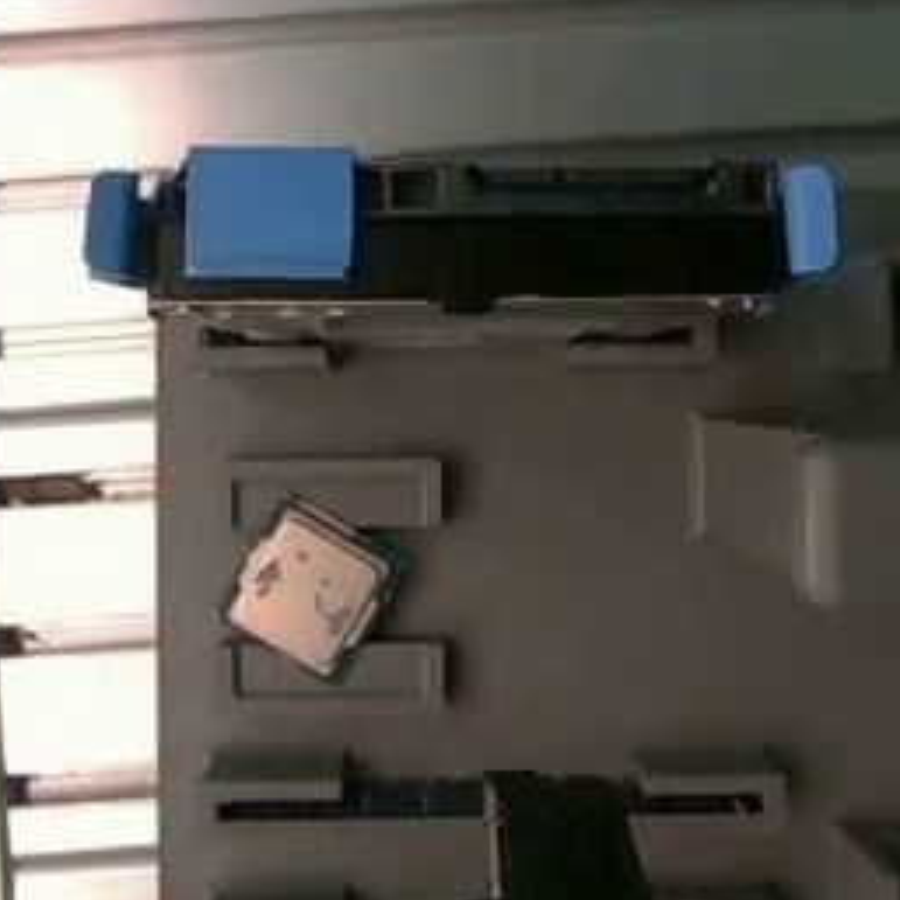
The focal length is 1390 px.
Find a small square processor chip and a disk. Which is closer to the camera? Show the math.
Small square processor chip: at (306, 593), depth ≈ 35.2 cm
Disk: at (460, 232), depth ≈ 22.1 cm
Depths: 22.1 < 35.2
Answer: disk
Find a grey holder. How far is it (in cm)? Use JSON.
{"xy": [523, 471], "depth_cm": 36.7}
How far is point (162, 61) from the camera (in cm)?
37.6
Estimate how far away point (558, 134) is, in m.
0.377
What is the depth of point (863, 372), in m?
0.372
